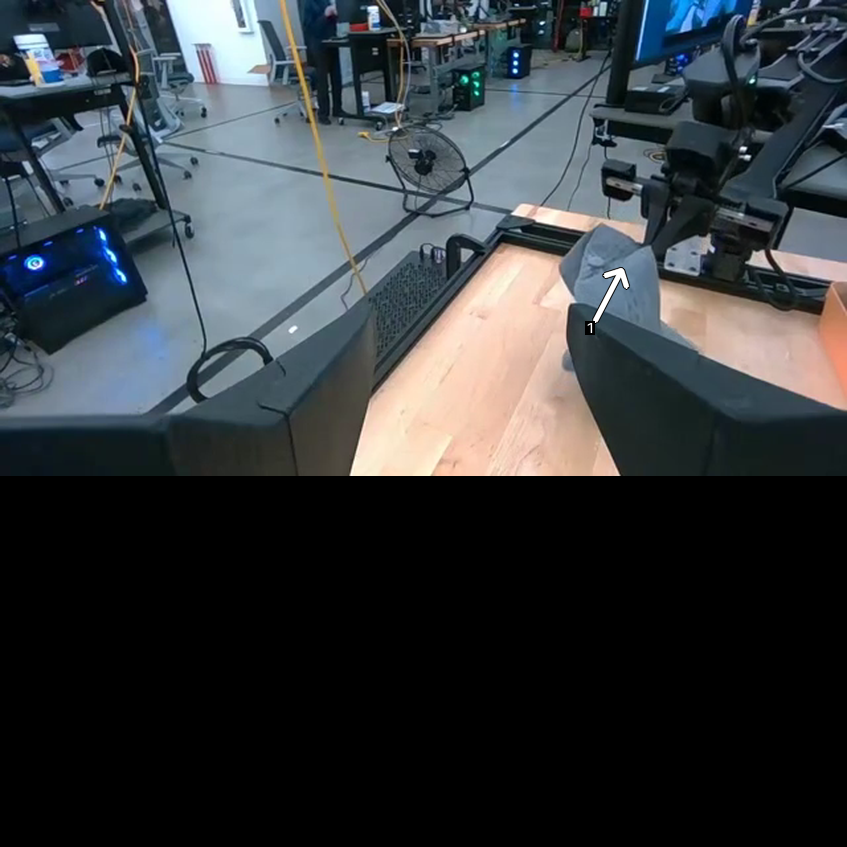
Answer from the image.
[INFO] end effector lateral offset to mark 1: 17.6 centimetres to the right
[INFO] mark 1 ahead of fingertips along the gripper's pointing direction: 28.1 centimetres
